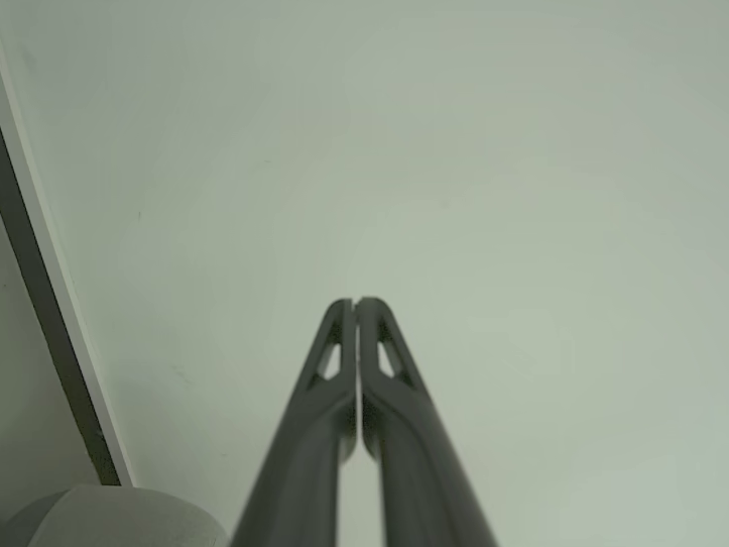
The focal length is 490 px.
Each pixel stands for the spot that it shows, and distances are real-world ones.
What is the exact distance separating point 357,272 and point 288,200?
0.465 feet

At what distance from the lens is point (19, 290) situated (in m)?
0.702

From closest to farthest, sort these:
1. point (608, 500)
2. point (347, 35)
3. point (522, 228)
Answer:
point (347, 35), point (522, 228), point (608, 500)

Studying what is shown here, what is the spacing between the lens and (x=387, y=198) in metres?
0.646

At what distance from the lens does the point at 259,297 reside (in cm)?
72.0

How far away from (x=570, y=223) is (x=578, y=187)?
5.0 cm

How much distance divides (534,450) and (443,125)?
1.928 ft

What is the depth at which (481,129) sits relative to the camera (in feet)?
1.982

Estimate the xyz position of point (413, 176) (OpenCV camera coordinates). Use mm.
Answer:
(63, -124, 631)

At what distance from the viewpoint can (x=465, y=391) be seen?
0.798 m

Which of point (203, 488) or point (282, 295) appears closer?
point (282, 295)

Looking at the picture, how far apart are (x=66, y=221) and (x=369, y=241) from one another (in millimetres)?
426

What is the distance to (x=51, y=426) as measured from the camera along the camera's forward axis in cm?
77.1

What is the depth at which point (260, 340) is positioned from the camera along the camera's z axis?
758mm

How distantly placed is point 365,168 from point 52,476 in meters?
0.706

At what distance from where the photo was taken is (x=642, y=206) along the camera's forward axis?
64.8cm

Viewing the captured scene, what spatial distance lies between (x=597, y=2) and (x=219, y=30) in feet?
1.381

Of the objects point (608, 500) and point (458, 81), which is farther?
point (608, 500)

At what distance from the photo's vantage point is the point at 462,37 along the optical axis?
55.5cm

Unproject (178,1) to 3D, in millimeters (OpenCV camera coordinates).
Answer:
(-207, -304, 536)

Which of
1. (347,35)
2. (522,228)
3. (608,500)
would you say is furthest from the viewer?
(608,500)

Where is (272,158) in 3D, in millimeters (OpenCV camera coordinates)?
(-116, -145, 621)

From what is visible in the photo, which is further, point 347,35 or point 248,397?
point 248,397
